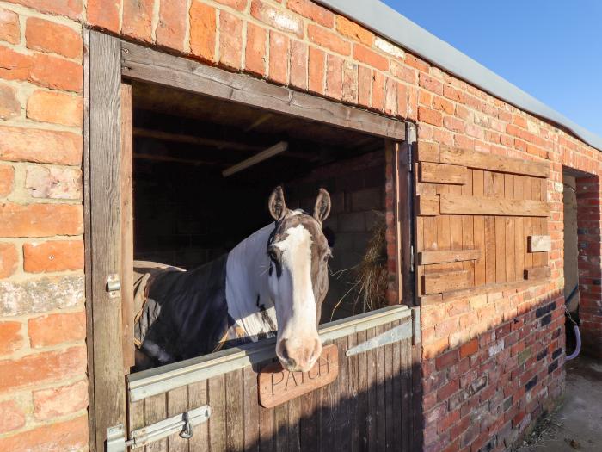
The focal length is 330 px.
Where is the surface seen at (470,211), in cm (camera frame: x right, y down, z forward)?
(127, -11, 249)

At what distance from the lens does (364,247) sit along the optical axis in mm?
3852

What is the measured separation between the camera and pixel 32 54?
3.50 feet

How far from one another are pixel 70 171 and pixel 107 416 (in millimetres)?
873

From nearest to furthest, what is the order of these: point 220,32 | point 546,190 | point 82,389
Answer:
point 82,389 → point 220,32 → point 546,190

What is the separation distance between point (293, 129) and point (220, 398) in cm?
234

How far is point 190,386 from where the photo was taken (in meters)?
1.41

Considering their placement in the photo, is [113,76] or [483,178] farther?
[483,178]

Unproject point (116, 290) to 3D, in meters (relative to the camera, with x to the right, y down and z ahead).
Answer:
(-0.67, 0.23, 1.21)

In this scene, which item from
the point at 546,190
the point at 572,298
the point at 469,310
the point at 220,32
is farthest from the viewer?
the point at 572,298

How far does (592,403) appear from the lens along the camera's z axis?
3975mm

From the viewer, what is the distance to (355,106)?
1.97 metres

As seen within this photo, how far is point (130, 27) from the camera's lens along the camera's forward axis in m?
1.23

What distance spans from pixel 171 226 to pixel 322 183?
2.75m

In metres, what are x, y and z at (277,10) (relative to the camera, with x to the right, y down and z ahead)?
(-0.12, -1.05, 1.63)

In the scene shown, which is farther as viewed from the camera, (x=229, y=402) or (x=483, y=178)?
(x=483, y=178)

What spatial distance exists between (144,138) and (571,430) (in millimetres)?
5354

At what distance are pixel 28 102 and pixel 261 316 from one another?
160 cm

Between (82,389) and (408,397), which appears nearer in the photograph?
(82,389)

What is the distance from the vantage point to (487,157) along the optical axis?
8.61ft

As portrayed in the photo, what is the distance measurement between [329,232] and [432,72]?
1456mm

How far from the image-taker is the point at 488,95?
2846mm

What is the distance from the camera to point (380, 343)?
6.95 feet
